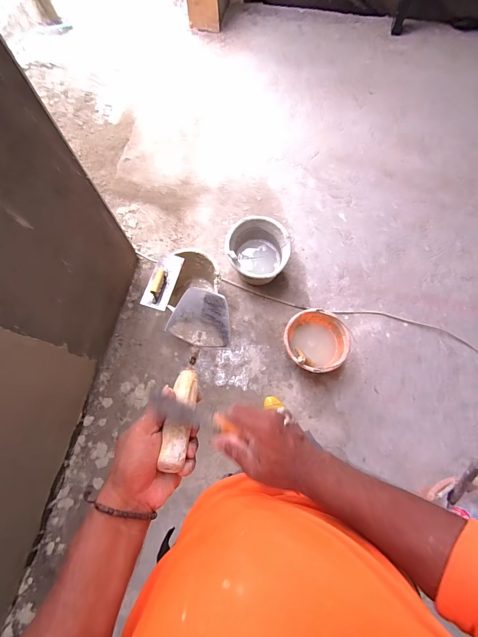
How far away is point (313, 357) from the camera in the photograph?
1.28m

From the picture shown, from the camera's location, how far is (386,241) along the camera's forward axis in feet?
5.06

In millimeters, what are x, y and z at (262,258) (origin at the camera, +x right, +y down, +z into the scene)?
(107, -275, 1476)

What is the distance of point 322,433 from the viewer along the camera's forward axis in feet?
4.13

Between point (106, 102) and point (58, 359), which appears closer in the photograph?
point (58, 359)

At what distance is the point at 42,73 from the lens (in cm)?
202.1

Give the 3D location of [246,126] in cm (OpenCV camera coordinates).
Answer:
(4.0, -108.7, 181.0)

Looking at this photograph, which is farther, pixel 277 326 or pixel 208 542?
pixel 277 326

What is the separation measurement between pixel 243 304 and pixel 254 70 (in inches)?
60.27

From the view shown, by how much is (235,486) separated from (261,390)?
2.609 feet

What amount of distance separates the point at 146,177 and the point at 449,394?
176.3cm

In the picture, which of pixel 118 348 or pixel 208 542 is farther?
pixel 118 348

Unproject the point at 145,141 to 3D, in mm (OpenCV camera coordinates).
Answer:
(-524, -993, 1793)

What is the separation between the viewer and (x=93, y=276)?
3.837 ft

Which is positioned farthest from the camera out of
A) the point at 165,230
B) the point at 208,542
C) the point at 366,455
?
the point at 165,230

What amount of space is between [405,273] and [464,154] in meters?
0.81

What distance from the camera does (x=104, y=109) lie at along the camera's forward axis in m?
1.91

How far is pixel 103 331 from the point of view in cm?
135.1

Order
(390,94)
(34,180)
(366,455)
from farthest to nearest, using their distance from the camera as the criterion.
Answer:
1. (390,94)
2. (366,455)
3. (34,180)

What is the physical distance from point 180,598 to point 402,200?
1815 mm

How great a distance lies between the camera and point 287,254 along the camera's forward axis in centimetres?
135.3

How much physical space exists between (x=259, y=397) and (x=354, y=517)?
968mm

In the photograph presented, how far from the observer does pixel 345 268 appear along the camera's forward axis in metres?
1.49
